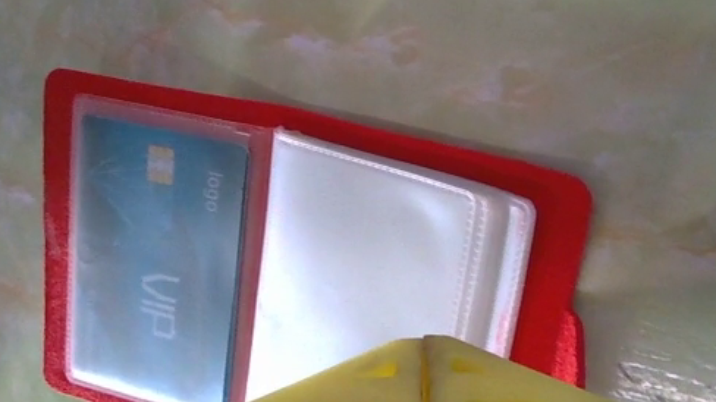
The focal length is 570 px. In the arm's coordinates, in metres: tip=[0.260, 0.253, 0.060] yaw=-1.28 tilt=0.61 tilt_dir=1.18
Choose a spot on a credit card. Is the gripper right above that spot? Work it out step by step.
Credit card: pixel (160, 192)
Where the gripper would land: (508, 292)
Gap right in the picture ≈ -0.106 m
Gap up in the picture ≈ 0.018 m
Picture right, in the arm's axes = (cos(yaw), sin(yaw)) = (cos(-1.28), sin(-1.28)) = (0.287, -0.958)
Picture up, in the arm's axes = (-sin(yaw), cos(yaw)) = (0.958, 0.287)
Move = gap right × picture right + gap up × picture up = -0.106 × (0.287, -0.958) + 0.018 × (0.958, 0.287) = (-0.013, 0.107) m
Goal = tip + move = (0.260, 0.253) + (-0.013, 0.107) = (0.247, 0.360) m
Distance to move = √((-0.013)² + 0.107²) = 0.108 m
Lined up (within 0.02 m)? 0.108 ≥ 0.02, so no
